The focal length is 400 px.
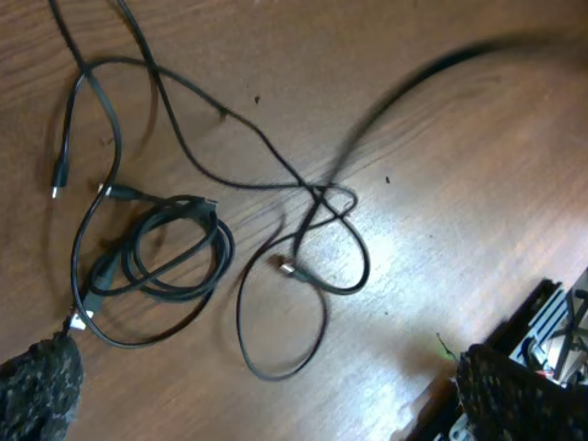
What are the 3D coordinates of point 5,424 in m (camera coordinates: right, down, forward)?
(-0.050, 0.036, 0.067)

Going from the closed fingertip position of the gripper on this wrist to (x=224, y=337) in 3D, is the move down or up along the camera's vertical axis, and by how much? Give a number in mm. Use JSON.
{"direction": "down", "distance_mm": 61}

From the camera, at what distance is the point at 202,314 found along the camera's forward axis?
12.20 inches

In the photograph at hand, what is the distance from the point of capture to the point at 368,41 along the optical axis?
37.1 centimetres

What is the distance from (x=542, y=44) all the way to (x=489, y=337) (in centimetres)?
39.7

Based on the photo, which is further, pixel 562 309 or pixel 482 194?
pixel 562 309

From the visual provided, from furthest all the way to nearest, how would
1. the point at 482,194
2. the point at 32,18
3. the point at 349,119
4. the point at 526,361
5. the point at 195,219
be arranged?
the point at 526,361 > the point at 482,194 > the point at 349,119 > the point at 195,219 > the point at 32,18

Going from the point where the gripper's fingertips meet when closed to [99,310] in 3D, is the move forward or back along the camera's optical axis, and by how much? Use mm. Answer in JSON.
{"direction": "forward", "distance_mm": 173}

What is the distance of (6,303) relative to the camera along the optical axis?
23.7 cm

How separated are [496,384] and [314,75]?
0.30 metres

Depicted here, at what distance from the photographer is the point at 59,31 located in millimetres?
237

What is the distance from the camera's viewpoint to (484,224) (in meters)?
0.51

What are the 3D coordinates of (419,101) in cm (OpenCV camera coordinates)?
(13.0, -12.4, 41.8)

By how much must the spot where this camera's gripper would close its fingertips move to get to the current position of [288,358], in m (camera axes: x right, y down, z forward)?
(-0.001, 0.091, 0.265)

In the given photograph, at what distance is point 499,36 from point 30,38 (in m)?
0.49

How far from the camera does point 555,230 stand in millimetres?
611

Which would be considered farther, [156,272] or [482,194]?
[482,194]

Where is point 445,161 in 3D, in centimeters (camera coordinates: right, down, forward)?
(16.9, -6.6, 45.1)

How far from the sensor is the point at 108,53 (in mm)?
254

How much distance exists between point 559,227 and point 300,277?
47.7cm

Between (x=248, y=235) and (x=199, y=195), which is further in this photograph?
(x=248, y=235)

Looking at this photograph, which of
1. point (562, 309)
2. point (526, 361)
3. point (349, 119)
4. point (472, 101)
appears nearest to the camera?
point (349, 119)

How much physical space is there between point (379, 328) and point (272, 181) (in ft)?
0.66

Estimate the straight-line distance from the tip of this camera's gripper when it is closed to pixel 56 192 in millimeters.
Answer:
215

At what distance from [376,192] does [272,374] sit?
19.8 centimetres

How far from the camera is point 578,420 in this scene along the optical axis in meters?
0.06

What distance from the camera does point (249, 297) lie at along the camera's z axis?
1.087ft
